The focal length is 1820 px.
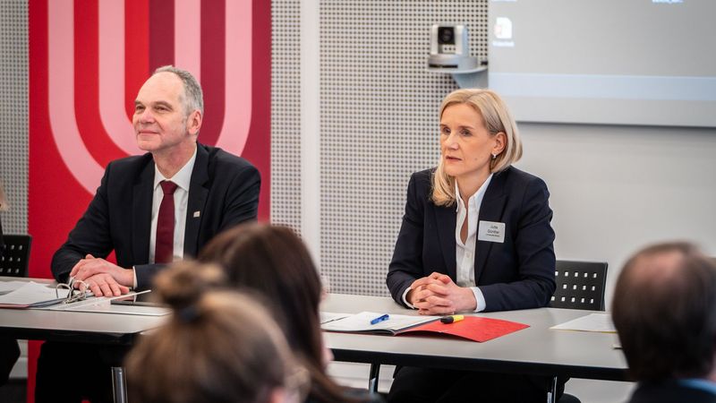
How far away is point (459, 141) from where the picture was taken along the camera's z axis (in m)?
7.09

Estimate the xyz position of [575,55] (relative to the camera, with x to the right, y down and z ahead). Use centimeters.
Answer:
(115, -76, 955)

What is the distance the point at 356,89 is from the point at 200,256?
6935 millimetres

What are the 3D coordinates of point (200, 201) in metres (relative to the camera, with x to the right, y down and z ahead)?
(-0.66, 0.00, 7.57)

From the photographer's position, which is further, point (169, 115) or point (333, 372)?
point (333, 372)

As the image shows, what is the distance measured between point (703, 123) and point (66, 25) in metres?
4.12

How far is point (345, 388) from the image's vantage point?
135 inches

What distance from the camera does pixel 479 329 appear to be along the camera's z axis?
5629 millimetres

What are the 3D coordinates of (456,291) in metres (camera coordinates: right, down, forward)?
(0.34, 0.31, 6.20)

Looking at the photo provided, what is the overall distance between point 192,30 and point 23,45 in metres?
1.17

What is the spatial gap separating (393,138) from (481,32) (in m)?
0.87

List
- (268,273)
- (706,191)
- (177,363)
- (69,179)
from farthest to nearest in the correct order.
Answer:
1. (69,179)
2. (706,191)
3. (268,273)
4. (177,363)

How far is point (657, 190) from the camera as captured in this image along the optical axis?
383 inches

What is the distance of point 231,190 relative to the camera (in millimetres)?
7605

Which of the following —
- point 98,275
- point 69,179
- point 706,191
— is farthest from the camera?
point 69,179

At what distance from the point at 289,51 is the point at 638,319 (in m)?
7.66

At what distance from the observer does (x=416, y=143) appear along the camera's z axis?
10414mm

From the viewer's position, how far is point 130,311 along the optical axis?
6.08m

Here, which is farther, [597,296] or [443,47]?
[443,47]

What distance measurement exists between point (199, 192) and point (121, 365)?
82.1 inches

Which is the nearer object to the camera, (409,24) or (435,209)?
(435,209)

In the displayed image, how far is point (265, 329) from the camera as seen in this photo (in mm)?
2268

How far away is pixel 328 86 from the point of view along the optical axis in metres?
10.6
